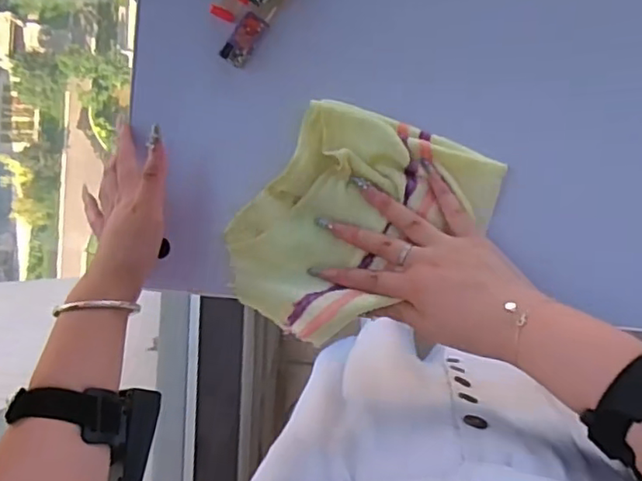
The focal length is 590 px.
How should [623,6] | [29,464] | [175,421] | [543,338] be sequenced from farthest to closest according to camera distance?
[175,421] → [623,6] → [543,338] → [29,464]

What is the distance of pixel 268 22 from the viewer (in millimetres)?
509

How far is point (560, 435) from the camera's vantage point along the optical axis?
0.45 meters

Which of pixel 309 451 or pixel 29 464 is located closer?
pixel 29 464

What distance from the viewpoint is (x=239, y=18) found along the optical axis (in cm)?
51.1

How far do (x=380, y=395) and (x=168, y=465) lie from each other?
0.74m

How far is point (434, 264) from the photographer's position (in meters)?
0.45

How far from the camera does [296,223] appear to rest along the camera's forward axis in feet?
1.62

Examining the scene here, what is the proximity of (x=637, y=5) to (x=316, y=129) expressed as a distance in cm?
61.4

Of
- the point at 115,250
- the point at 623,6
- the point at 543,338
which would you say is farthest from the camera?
the point at 623,6

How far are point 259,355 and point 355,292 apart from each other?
2.364ft

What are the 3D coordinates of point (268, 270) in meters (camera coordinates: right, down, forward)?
(-0.044, 0.025, 0.499)

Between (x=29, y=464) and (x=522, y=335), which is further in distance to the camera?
(x=522, y=335)

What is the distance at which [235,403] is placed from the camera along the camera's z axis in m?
1.14

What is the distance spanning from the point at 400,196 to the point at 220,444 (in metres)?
0.81

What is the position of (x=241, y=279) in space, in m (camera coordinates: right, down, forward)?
(-0.068, 0.033, 0.500)

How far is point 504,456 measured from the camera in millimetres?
374

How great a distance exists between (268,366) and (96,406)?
2.615ft

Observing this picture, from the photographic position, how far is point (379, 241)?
18.79 inches

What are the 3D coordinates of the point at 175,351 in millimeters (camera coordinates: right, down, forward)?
(-275, 209, 1103)

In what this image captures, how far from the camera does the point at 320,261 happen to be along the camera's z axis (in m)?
0.49

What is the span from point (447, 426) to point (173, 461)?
81.1 cm

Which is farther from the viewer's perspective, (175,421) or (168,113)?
(175,421)
